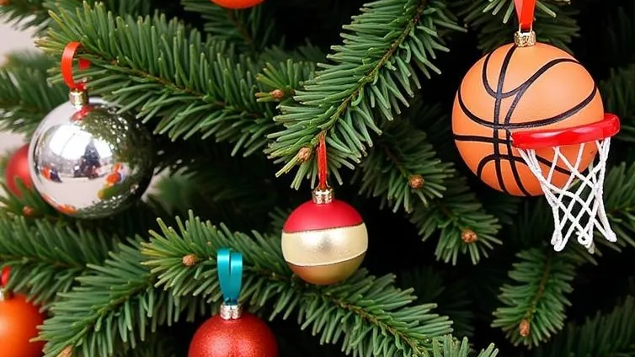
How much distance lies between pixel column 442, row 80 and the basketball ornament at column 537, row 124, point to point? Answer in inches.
9.7 inches
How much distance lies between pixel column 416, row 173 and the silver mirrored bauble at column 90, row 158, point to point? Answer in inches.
9.0 inches
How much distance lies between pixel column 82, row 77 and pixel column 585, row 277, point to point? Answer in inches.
16.3 inches
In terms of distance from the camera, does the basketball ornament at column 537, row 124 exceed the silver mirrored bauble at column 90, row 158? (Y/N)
N
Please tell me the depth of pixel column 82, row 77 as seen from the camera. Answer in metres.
0.959 metres
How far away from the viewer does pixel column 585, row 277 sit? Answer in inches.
42.7 inches
